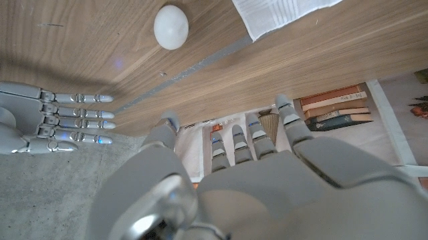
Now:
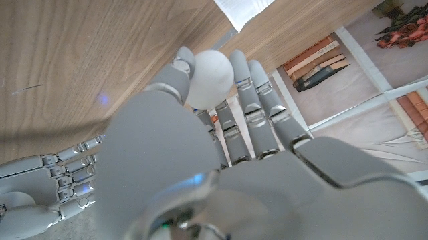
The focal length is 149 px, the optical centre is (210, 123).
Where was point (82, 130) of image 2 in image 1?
[92, 86]
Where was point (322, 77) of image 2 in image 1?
[338, 124]
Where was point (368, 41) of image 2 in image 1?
[401, 103]
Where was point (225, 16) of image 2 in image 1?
[241, 19]
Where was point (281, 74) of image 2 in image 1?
[296, 106]
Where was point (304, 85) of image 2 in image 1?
[316, 125]
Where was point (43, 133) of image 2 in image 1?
[58, 75]
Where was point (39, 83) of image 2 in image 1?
[61, 23]
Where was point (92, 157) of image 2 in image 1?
[85, 112]
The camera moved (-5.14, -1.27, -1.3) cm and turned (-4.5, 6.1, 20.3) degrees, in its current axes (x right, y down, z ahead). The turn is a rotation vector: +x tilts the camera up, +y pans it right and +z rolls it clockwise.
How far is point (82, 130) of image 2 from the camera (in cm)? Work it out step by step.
Match in image 1: (92, 86)
Lens distortion: small
Without the rotation = (92, 86) rotated by (4.5, -6.1, -20.3) degrees = (54, 121)
Shift in x = 54 - 82 = -28 px
Pixels from centre = 54 - 210 = -156 px
Depth = (focal length · move right - pixels from centre · move ahead) / shift = (149 · (-5.14) - (-156) · (-1.3)) / (-28) = (-765.86 - 202.8) / (-28) = -968.66 / (-28) = 34.6 cm
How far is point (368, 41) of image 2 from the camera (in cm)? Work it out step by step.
Match in image 1: (401, 103)
Lens distortion: small, but non-square pixels can throw off triangulation
Depth ≈ 34.1 cm
